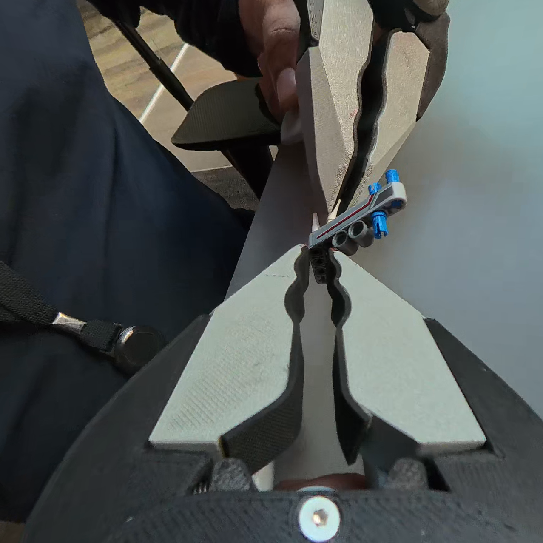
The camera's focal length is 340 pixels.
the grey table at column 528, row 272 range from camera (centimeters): 14
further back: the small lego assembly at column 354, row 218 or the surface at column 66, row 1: surface at column 66, row 1
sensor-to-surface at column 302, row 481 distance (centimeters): 14
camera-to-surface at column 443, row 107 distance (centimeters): 20
